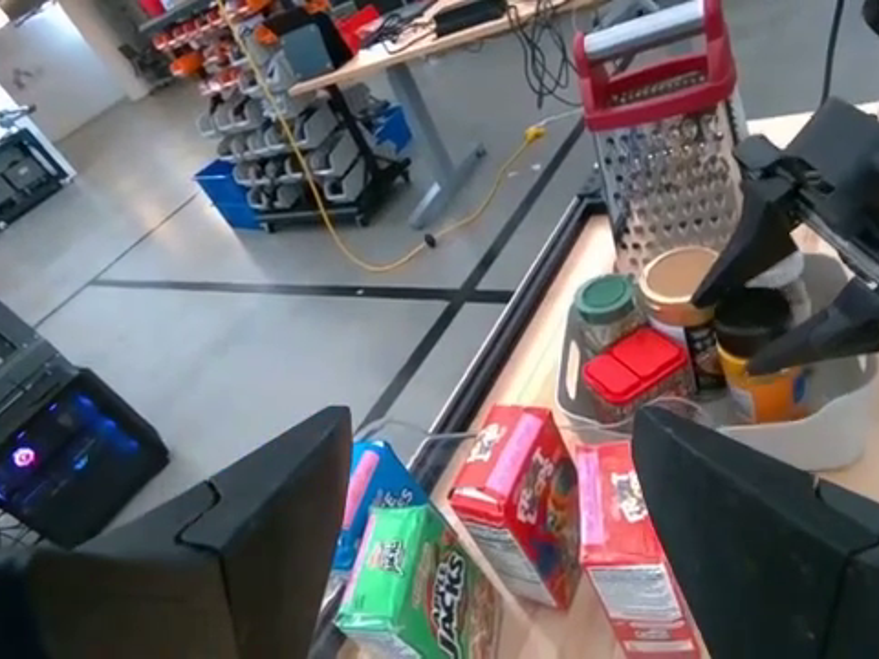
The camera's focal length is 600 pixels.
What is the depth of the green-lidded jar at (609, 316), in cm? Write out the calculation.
Real size ≈ 5.3 cm
Opposite edges: (599, 276), (616, 342)
Size in the image = sqrt((616 - 599)^2 + (342 - 276)^2) = 68 px
Depth = focal length * real size / size in the image = 600 * 5.3 / 68 = 46.8 cm
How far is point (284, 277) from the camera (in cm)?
322.9
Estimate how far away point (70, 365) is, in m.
2.175
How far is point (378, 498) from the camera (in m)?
0.380
